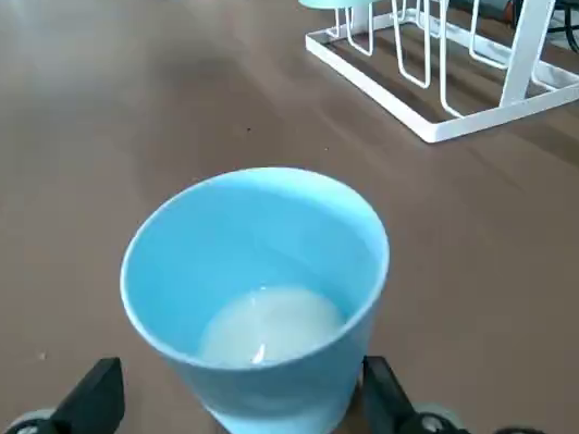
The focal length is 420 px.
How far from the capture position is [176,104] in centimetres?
38.9

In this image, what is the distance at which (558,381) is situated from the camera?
0.168 m

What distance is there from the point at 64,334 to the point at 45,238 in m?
0.086

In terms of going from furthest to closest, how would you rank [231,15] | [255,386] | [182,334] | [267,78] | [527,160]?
[231,15] > [267,78] > [527,160] > [182,334] > [255,386]

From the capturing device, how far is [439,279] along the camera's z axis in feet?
0.690

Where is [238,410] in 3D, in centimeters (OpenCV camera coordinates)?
(-1.5, 5.7, 12.3)

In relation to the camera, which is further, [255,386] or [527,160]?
[527,160]

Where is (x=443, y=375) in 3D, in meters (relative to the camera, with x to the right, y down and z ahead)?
(0.062, 0.064, 0.174)

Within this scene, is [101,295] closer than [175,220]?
No

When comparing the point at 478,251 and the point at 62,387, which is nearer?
the point at 62,387

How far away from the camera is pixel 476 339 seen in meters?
0.184

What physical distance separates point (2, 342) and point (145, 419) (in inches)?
3.75

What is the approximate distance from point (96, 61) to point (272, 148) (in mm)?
330

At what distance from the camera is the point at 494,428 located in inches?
6.20

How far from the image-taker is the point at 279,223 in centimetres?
16.0

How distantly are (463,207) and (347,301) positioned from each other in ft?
0.406

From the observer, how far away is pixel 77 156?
33.8 cm

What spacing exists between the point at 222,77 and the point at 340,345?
37.0 cm

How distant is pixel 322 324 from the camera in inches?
6.40

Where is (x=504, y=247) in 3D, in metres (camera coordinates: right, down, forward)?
(0.110, 0.016, 0.221)

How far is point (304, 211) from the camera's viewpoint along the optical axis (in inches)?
6.05

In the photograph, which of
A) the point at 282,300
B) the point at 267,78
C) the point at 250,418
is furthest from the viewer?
the point at 267,78

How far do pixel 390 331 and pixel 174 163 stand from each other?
20.2 cm
